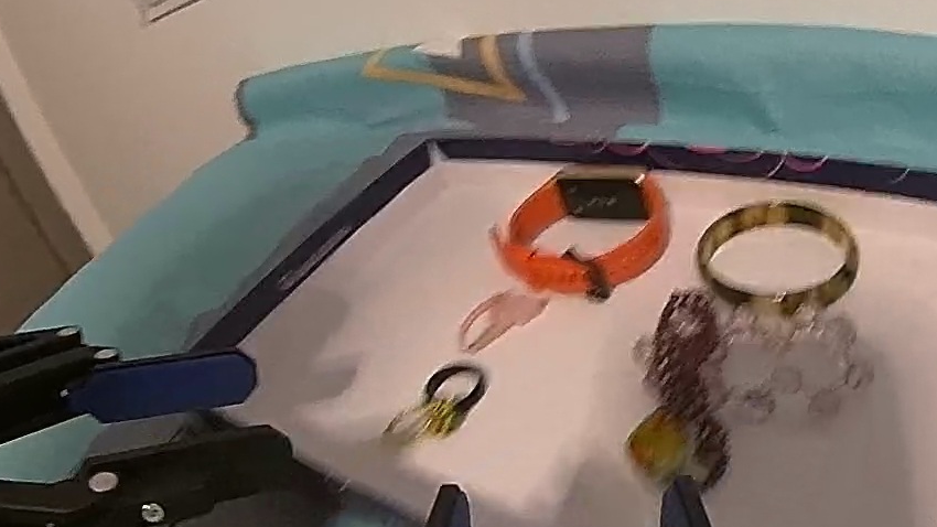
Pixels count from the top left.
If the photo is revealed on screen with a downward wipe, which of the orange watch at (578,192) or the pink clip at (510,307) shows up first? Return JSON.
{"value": "the orange watch"}
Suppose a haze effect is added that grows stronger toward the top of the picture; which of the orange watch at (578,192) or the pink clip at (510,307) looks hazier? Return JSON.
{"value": "the orange watch"}
